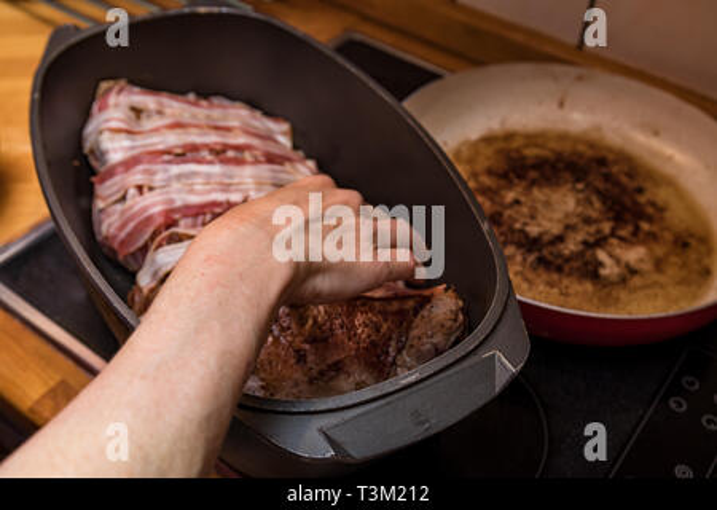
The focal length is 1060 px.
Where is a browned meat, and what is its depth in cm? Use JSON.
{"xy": [354, 343], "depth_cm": 67.1}
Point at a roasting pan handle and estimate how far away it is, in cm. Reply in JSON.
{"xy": [430, 399], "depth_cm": 55.2}
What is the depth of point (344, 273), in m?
0.605
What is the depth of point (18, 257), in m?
0.791
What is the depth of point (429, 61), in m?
0.977
